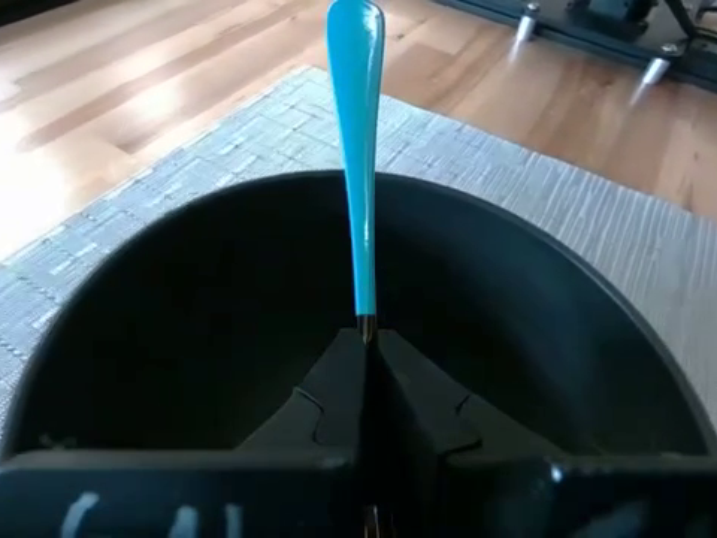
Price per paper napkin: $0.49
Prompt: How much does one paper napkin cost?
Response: It costs $0.49.

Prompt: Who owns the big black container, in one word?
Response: Unknown

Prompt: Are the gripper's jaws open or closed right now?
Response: The gripper is closed.

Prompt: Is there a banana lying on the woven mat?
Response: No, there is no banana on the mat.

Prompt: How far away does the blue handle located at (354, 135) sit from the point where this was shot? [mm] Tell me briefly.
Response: About 127 millimetres from the camera.

